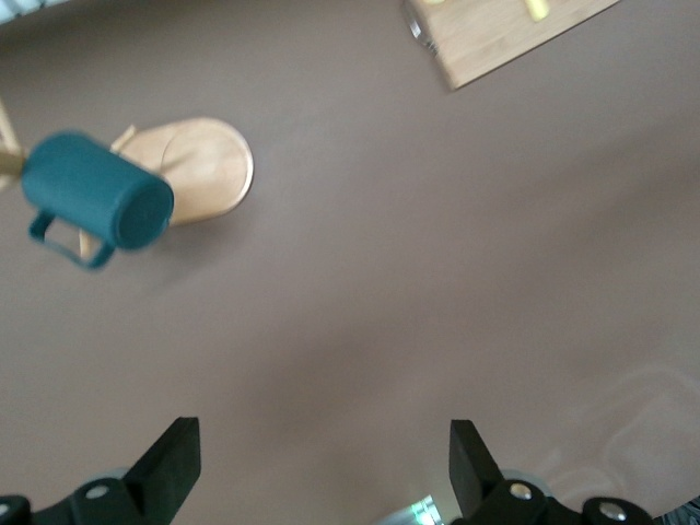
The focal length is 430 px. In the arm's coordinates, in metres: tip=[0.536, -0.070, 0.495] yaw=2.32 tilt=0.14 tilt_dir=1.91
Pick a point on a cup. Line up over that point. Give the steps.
Cup: pixel (98, 201)
Spot straight below the gripper: (304, 262)
Error right in the image ≈ -0.180 m
Error up in the image ≈ 0.093 m
Image right, in the arm's axes = (cos(yaw), sin(yaw)) = (cos(2.32), sin(2.32)) = (-0.681, 0.732)
Image up, in the arm's axes = (-sin(yaw), cos(yaw)) = (-0.732, -0.681)
Move = error right × image right + error up × image up = -0.180 × (-0.681, 0.732) + 0.093 × (-0.732, -0.681) = (0.055, -0.195) m
Goal = tip + move = (0.536, -0.070) + (0.055, -0.195) = (0.591, -0.265) m
Length of the move = √(0.055² + (-0.195)²) = 0.203 m
Lined up before the move (within 0.02 m)? 0.203 ≥ 0.02, so no
